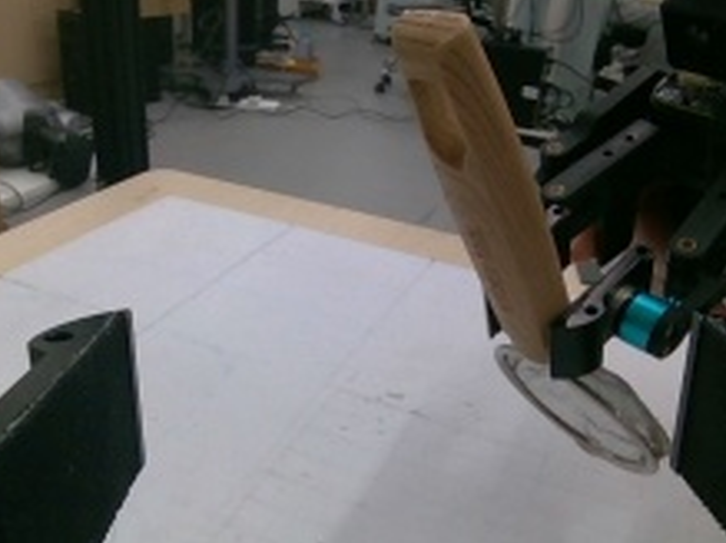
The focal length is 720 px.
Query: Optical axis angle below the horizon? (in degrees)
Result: 25
